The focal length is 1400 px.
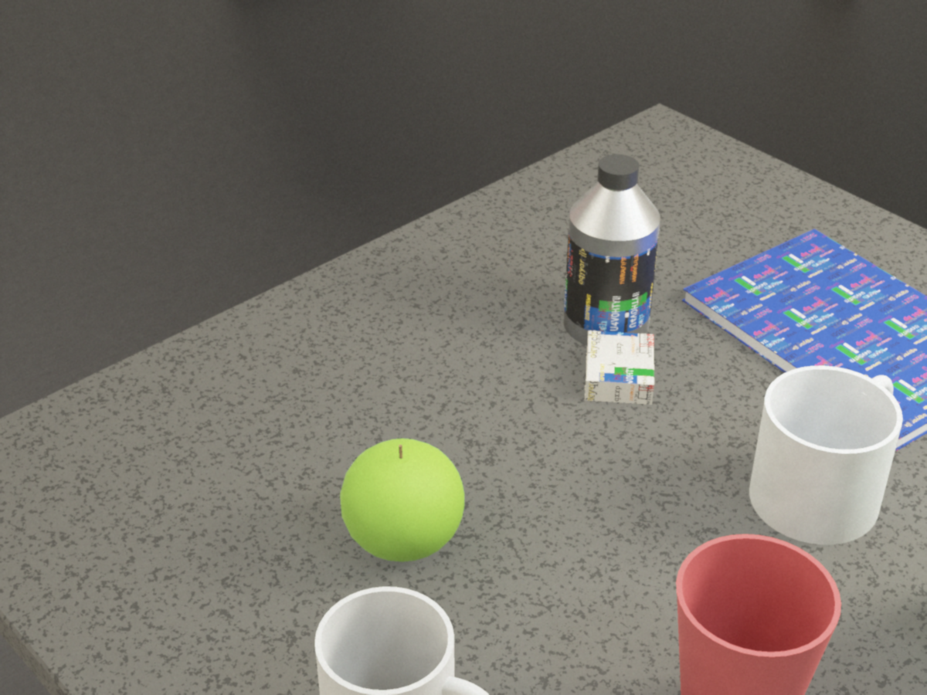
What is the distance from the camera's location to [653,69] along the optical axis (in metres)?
3.287

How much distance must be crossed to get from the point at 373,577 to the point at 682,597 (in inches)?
9.26

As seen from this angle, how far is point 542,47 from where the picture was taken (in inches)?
133.05

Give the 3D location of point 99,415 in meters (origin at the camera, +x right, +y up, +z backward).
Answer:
(-0.269, -0.050, -1.033)

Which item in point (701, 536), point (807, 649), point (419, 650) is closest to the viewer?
point (807, 649)

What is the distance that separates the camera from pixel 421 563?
3.008 ft

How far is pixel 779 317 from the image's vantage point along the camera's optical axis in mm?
1109

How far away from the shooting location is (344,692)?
725mm

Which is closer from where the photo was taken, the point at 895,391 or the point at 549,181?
the point at 895,391

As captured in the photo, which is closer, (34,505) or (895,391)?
(34,505)

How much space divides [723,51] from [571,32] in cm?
37.3

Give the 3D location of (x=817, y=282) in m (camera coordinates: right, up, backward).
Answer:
(0.290, 0.054, -1.148)

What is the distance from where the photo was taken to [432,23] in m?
3.484

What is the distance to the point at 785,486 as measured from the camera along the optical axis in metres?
0.915

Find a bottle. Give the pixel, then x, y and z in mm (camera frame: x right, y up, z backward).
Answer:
[611,254], at (110, 69, -1042)

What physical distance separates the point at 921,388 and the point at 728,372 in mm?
142

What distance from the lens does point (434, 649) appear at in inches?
30.93

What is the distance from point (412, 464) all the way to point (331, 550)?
3.62 inches

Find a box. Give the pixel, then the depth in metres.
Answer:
(619, 367), 1.045 metres
